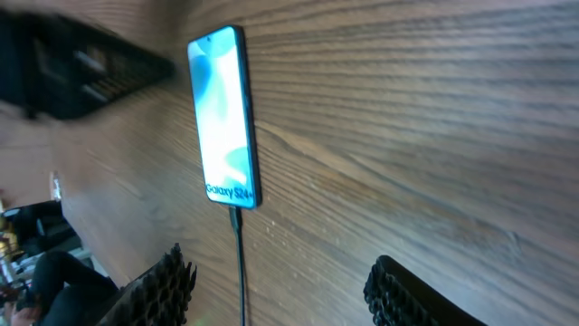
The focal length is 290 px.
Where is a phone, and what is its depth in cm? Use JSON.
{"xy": [215, 51], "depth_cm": 25.4}
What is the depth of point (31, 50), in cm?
17.3
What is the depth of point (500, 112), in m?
0.145
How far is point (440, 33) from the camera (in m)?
0.155
